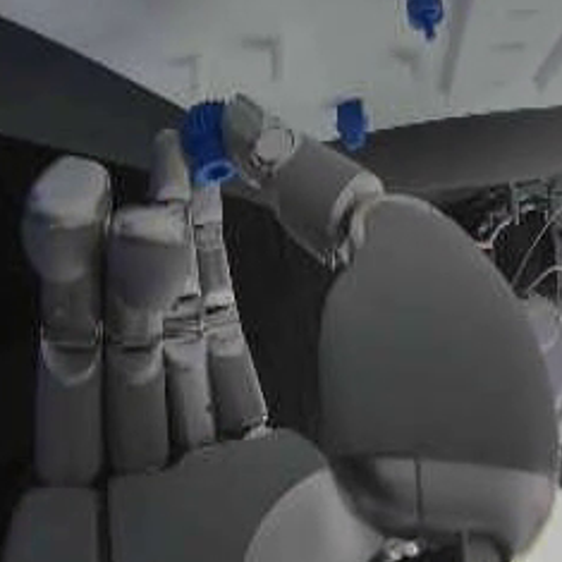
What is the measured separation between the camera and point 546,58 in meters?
0.125

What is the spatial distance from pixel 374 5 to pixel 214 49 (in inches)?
2.95

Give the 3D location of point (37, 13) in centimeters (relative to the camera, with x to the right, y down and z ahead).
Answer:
(-9.4, -8.1, 8.4)

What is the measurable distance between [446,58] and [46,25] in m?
0.194

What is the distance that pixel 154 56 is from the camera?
0.431 ft

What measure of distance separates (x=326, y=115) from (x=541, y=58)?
0.148m

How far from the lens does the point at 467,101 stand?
19.2cm

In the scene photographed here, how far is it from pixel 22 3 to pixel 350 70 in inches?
6.31

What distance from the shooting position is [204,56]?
0.139 metres

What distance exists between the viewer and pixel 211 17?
11.2 cm

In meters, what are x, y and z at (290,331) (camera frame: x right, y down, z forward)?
(0.055, 0.229, 1.835)

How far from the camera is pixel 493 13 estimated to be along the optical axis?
97 mm

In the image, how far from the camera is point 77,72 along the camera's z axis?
0.136 meters

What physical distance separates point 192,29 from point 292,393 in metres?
1.793

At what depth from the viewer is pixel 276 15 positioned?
0.116 meters

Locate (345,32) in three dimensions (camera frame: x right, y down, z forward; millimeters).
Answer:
(30, -91, 128)

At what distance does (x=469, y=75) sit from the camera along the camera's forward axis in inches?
5.96

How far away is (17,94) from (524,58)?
291 millimetres
